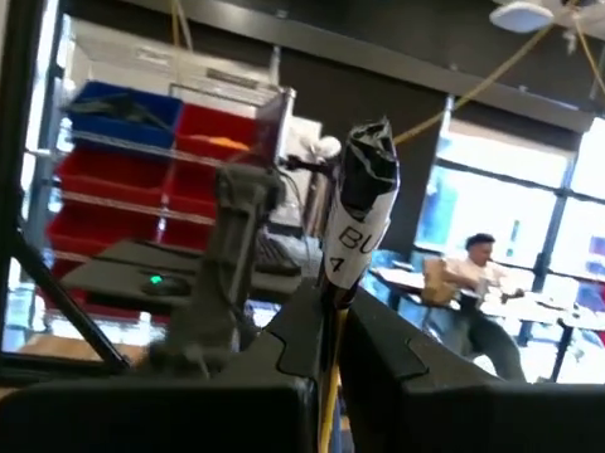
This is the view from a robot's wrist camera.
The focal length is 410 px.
<question>Tell me the distance from the viewpoint to the spot at pixel column 288, row 166. In m, please. Return JSON.</question>
<answer>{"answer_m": 1.36}</answer>
<question>Tell me the distance from the viewpoint to the spot at pixel column 64, row 122. In m, please. Return JSON.</question>
<answer>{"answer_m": 2.06}</answer>
<question>Tell me the distance from the viewpoint to the spot at pixel column 328, row 282. In m, please. Return JSON.</question>
<answer>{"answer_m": 0.09}</answer>
<question>Tell me the distance from the viewpoint to the spot at pixel column 8, row 366. In m, please. Return JSON.</question>
<answer>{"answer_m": 0.61}</answer>
<question>Tell me the distance from the viewpoint to the spot at pixel column 124, row 78. In m, please. Return JSON.</question>
<answer>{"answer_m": 2.43}</answer>
<question>Tell me the distance from the viewpoint to the spot at pixel column 459, row 103. In m, please. Return JSON.</question>
<answer>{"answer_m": 3.40}</answer>
<question>For this image, determine the depth of the spot at pixel column 27, row 136. In m, please. Return JSON.</question>
<answer>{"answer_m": 0.54}</answer>
<question>How far is the spot at pixel column 459, row 103 away from the spot at pixel column 288, row 166 (m)? Return JSON.</question>
<answer>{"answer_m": 2.58}</answer>
